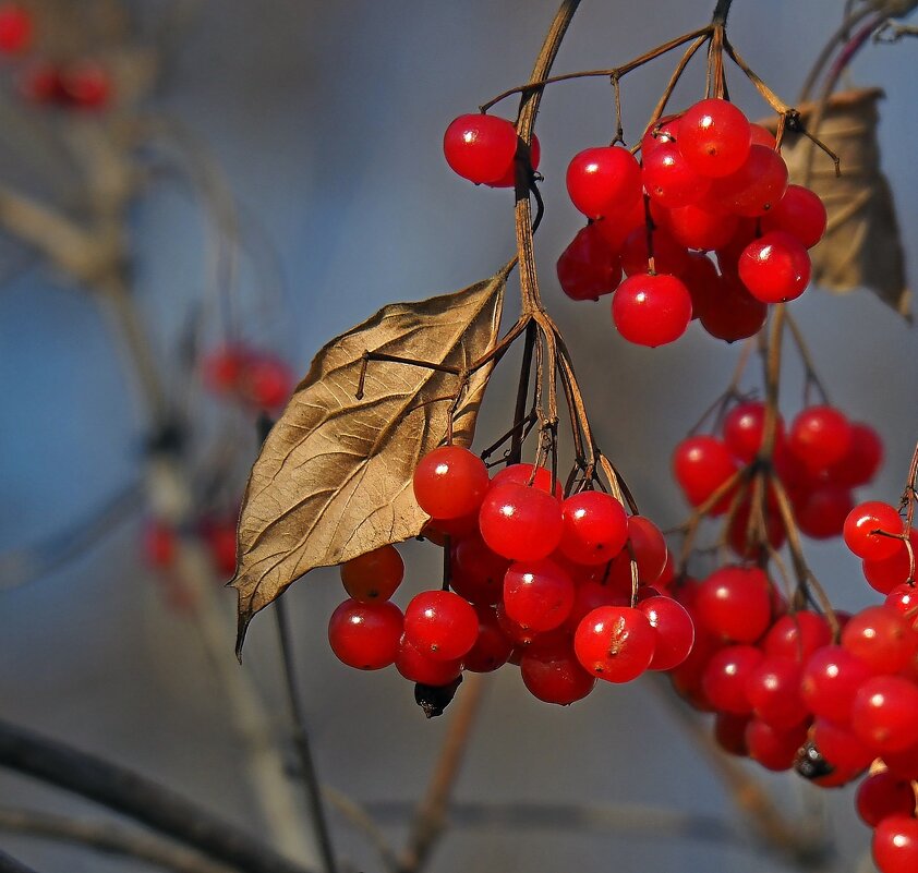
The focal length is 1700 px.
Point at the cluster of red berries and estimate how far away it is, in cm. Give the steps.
Location: (518, 586)
Endpoints: (341, 577), (688, 616)
Span in pixels = √((688 − 341)² + (616 − 577)²) = 349 px
True span ≈ 4.0 cm
Distance from the camera = focal length × true span ÷ span in pixels = 1700 × 4.0 ÷ 349 = 19.5 cm
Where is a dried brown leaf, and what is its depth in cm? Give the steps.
Location: (362, 441)
Endpoints: (238, 651), (509, 265)
Span in pixels = √((509 − 238)² + (651 − 265)²) = 472 px
True span ≈ 5.4 cm
Distance from the camera = focal length × true span ÷ span in pixels = 1700 × 5.4 ÷ 472 = 19.4 cm
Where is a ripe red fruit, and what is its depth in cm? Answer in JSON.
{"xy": [615, 643], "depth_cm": 18.6}
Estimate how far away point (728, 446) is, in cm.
25.6
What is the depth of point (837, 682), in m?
0.197
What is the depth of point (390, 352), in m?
0.197
